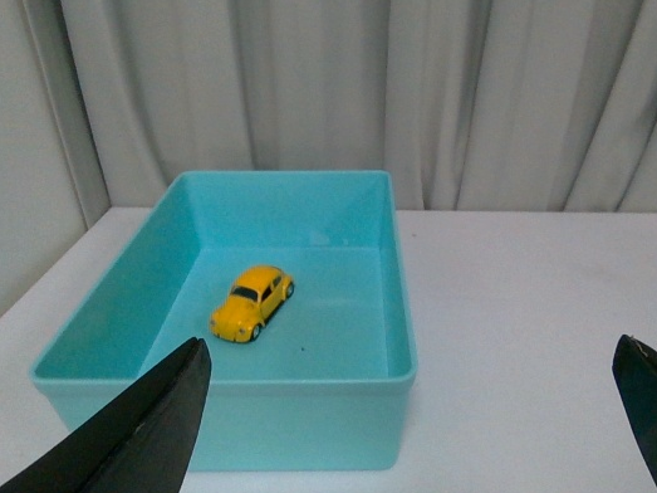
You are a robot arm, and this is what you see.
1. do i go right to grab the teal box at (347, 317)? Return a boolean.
False
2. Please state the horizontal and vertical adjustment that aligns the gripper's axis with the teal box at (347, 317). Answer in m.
The gripper should go 0.020 m to the left and 0.251 m down.
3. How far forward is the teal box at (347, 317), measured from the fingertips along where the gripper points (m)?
0.316 m more.
